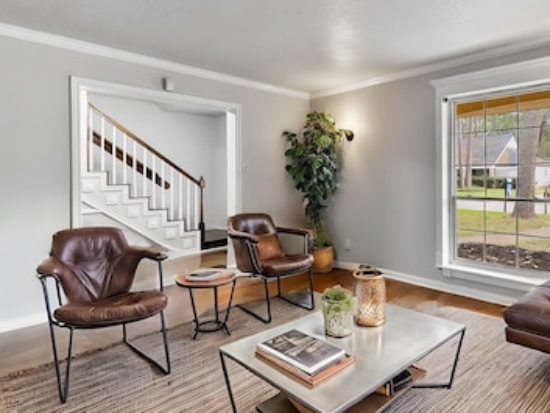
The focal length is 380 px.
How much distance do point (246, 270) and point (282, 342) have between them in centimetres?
177

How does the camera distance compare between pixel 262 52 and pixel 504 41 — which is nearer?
pixel 504 41

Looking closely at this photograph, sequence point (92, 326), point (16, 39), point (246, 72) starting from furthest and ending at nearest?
1. point (246, 72)
2. point (16, 39)
3. point (92, 326)

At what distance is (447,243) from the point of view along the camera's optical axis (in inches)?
153

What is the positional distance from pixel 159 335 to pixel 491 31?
3.68 metres

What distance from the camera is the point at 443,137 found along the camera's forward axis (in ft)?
12.4

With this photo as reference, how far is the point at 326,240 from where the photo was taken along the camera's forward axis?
17.1 ft

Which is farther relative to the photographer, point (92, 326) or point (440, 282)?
point (440, 282)

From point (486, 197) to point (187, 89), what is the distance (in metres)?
3.47

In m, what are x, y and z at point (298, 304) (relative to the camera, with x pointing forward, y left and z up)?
(3.78, -0.28, -0.93)

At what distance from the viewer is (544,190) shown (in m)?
3.04

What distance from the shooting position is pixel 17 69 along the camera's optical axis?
366 cm

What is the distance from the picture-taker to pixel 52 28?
3.56 metres

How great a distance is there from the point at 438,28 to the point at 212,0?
1.77 meters

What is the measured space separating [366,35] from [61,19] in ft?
7.93

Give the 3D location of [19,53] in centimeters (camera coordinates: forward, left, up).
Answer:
(365, 205, 131)

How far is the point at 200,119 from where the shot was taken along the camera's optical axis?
7.67 meters

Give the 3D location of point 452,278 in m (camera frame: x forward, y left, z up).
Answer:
(3.80, -1.91, -0.77)

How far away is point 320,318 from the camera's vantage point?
7.45ft

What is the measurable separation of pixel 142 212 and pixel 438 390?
484 cm

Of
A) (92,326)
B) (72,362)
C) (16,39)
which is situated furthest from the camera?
(16,39)

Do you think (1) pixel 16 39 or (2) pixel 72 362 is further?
(1) pixel 16 39

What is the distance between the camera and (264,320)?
11.3 feet
